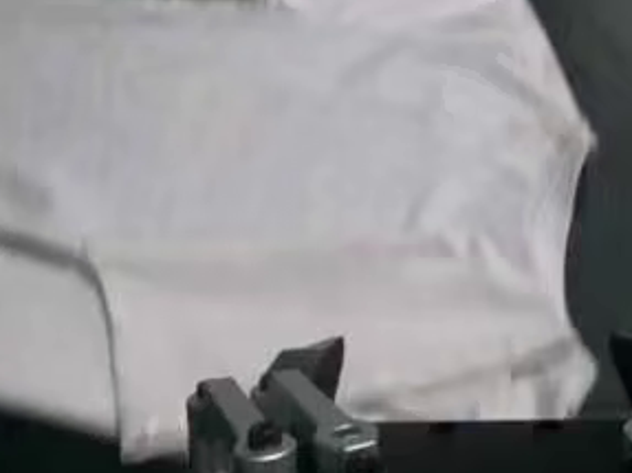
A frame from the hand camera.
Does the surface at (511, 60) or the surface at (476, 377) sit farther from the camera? surface at (511, 60)
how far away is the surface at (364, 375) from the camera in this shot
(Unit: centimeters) 35.0
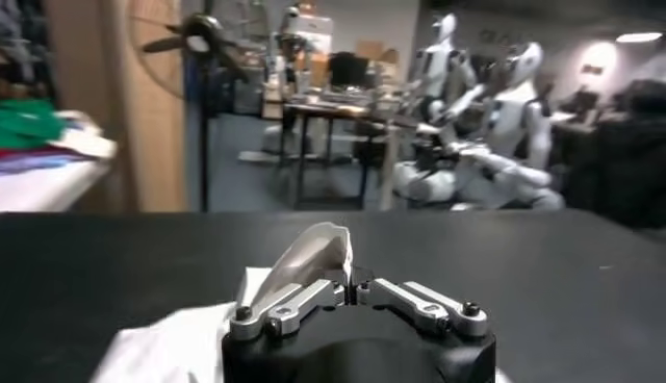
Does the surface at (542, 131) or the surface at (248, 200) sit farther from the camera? surface at (248, 200)
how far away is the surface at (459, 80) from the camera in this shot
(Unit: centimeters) 283.7
